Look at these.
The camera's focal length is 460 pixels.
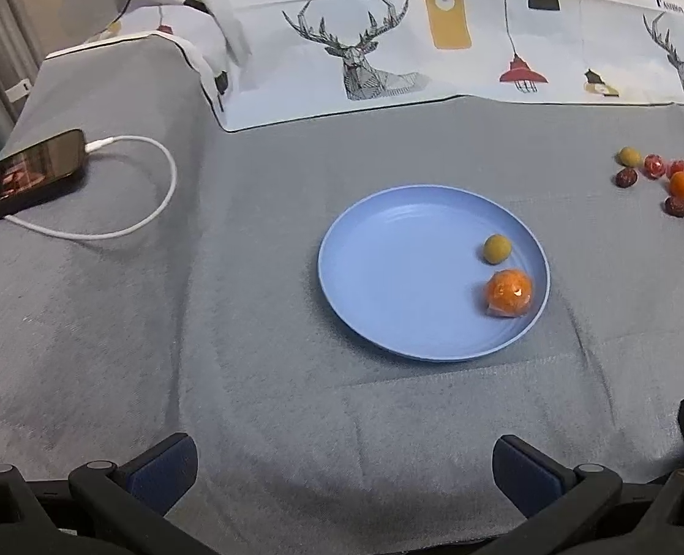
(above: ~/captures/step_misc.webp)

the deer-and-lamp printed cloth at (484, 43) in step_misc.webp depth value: 62.6 cm
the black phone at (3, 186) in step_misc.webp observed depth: 27.6 cm
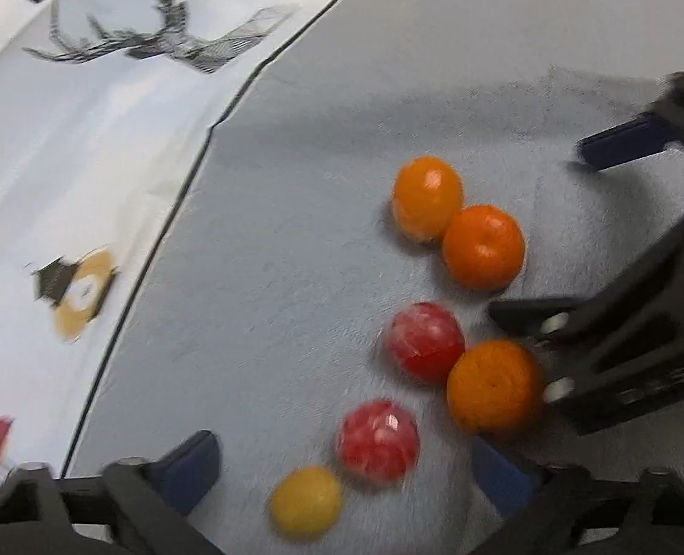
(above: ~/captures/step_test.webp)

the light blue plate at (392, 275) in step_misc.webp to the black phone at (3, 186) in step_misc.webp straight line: 33.7 cm
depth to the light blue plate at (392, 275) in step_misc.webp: 40.0 cm
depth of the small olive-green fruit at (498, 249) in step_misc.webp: 39.3 cm
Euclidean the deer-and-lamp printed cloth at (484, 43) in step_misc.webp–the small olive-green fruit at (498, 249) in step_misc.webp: 42.7 cm
